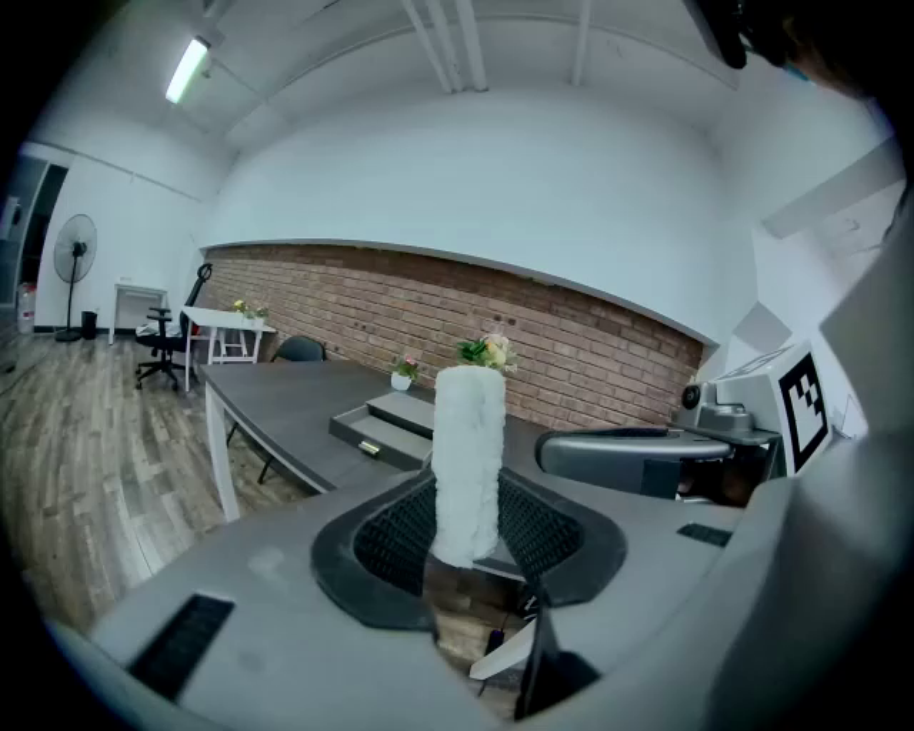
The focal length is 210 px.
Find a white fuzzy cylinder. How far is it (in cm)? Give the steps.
Position in the image: (467, 443)
Opposite edges: (431, 464), (500, 468)
Size in pixels = sqrt((500 - 431)**2 + (468 - 464)**2) = 69 px
Physical size ~ 3.1 cm
Depth = focal length * physical size / size in pixels = 210 * 3.1 / 69 = 9.4 cm
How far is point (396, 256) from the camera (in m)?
1.122
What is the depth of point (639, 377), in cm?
89.0
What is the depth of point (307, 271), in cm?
127.2
